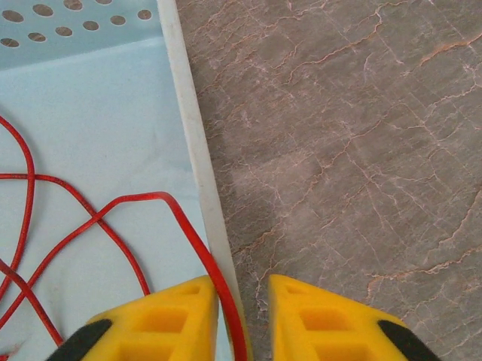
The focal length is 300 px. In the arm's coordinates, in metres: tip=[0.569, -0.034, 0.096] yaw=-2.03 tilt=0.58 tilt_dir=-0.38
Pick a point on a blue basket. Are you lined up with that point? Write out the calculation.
Blue basket: pixel (93, 89)
Going straight down, the gripper lands at: (245, 288)
Error right in the image ≈ -0.092 m
Error up in the image ≈ 0.096 m
Image right, in the arm's axes = (cos(yaw), sin(yaw)) = (cos(-2.03), sin(-2.03)) = (-0.443, -0.896)
Image up, in the arm's axes = (-sin(yaw), cos(yaw)) = (0.896, -0.443)
Move = error right × image right + error up × image up = -0.092 × (-0.443, -0.896) + 0.096 × (0.896, -0.443) = (0.127, 0.040) m
New position = tip + move = (0.569, -0.034) + (0.127, 0.040) = (0.696, 0.006) m
Distance to move = √(0.127² + 0.040²) = 0.133 m
Lined up (within 0.02 m)? 0.133 ≥ 0.02, so no
